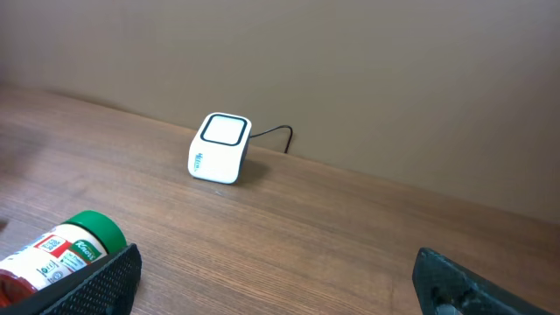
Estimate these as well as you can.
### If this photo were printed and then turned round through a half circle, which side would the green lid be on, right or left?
right

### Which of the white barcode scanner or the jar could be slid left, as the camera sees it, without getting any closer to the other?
the jar

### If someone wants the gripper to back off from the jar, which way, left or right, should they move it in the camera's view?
right

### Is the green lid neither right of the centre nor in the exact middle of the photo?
yes

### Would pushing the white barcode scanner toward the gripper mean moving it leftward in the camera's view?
no

